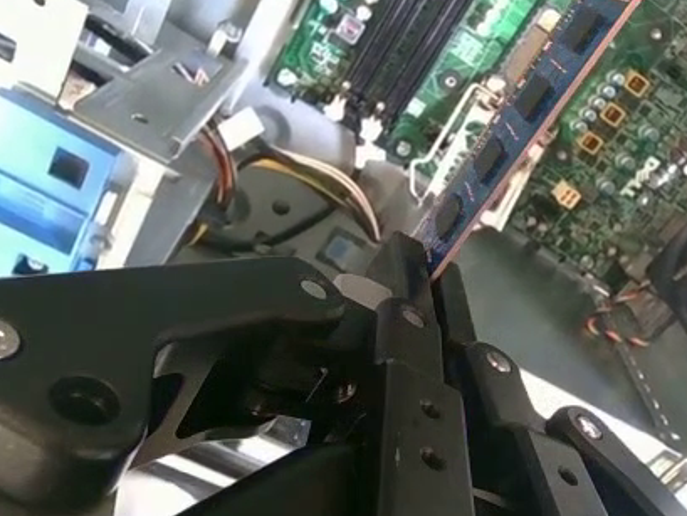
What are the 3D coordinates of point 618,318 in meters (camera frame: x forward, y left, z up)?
(0.351, -0.151, -0.033)

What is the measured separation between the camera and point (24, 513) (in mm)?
68

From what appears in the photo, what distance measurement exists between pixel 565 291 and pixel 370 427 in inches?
12.29

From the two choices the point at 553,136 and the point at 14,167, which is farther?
the point at 553,136

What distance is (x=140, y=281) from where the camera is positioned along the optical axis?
93mm

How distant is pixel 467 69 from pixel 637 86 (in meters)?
0.089

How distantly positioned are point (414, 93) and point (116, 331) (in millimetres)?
288

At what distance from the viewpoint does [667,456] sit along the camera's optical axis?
27.6cm

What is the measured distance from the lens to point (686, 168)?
36.0 centimetres

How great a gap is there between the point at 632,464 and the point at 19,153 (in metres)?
0.198

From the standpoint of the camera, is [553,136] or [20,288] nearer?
[20,288]

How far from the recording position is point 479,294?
300 millimetres

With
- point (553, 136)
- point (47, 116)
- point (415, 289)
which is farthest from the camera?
point (553, 136)

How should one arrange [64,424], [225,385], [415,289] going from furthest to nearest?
[415,289], [225,385], [64,424]

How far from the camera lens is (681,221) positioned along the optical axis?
377 mm

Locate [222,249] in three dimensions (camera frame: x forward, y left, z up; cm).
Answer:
(40.9, 7.2, 0.5)

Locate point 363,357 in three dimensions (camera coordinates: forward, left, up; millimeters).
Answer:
(106, -3, -16)

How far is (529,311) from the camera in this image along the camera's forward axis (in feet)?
1.047

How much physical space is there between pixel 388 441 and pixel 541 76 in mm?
86

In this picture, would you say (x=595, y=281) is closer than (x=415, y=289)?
No

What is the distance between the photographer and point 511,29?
0.337 metres

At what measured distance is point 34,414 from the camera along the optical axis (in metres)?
0.067

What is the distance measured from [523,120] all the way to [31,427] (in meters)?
0.105
